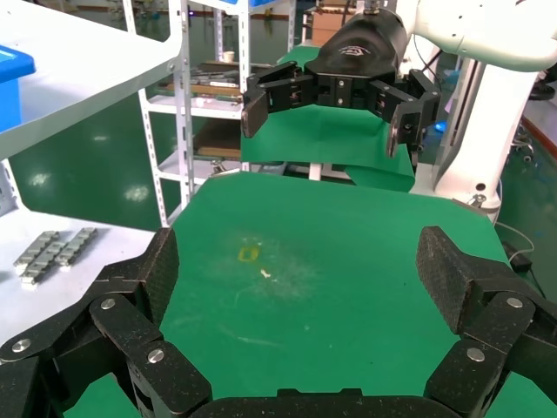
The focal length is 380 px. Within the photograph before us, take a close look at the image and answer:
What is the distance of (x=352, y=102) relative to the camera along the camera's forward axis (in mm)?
344

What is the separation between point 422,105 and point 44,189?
2.463 meters

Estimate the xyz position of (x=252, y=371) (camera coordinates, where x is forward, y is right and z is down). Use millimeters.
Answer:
(442, -30, 192)

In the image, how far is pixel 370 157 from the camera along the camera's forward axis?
1388 millimetres

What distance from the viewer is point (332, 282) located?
0.581 metres

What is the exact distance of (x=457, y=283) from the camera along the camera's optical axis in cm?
12.6

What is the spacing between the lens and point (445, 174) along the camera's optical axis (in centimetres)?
187.2

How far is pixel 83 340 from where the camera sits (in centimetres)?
9.8

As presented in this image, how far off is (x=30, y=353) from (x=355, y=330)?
46.7 centimetres

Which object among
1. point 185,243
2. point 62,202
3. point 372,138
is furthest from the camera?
point 62,202

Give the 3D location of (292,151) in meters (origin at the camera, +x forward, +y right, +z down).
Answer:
(1.331, 0.049, -0.199)

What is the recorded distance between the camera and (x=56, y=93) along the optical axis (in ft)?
1.311

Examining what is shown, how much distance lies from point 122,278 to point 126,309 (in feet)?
0.063

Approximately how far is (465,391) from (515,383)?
48.3cm

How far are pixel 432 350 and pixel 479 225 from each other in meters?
0.360

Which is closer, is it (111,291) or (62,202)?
(111,291)

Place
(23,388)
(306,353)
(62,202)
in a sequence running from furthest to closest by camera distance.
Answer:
1. (62,202)
2. (306,353)
3. (23,388)

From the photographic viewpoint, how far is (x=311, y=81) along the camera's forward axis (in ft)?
1.105

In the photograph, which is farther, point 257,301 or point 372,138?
point 372,138

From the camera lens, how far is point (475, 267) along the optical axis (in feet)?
0.409

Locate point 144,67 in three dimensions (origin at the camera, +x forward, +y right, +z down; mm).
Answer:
(494, -176, -186)

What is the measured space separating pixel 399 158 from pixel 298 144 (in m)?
0.362

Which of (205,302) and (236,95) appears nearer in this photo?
(205,302)
